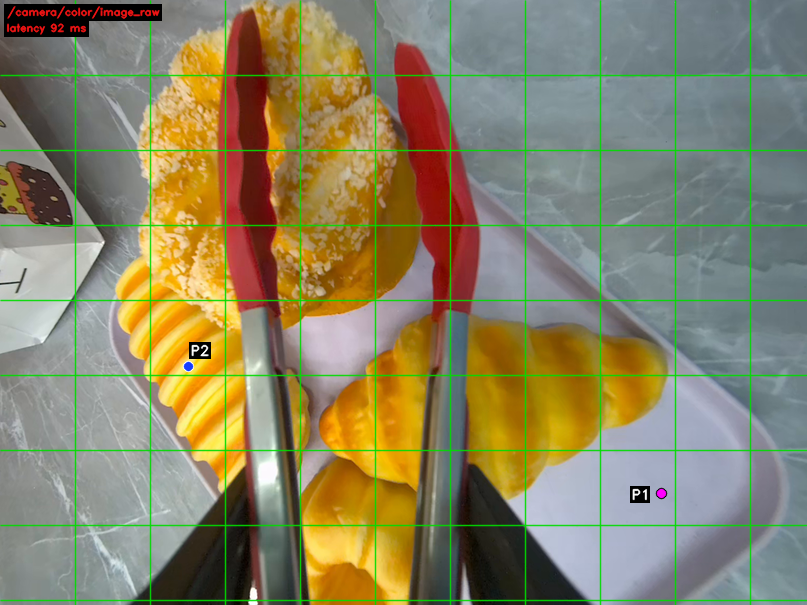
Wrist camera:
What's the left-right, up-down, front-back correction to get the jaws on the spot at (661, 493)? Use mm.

right: 133 mm / down: 62 mm / forward: 41 mm

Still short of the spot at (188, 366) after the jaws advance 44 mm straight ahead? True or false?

true

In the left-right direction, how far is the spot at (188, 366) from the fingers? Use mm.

left: 90 mm

